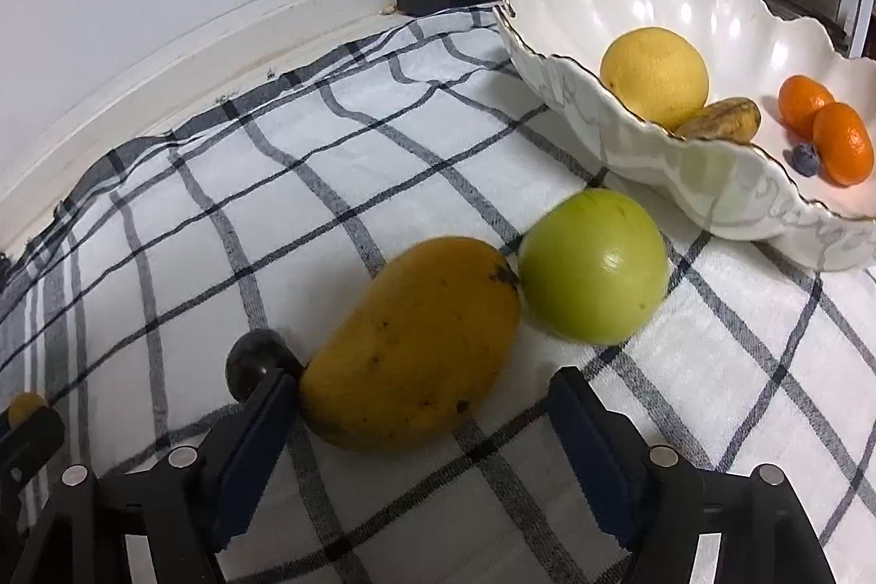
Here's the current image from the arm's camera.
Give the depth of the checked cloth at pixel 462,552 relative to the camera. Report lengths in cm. 9.6
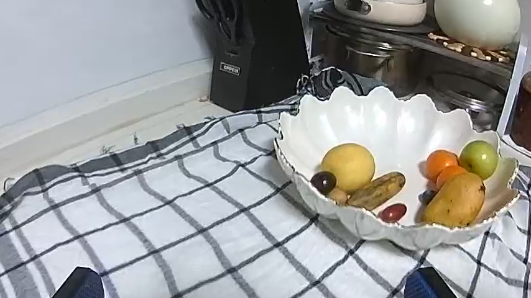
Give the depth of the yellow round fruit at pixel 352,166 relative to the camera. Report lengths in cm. 39.1
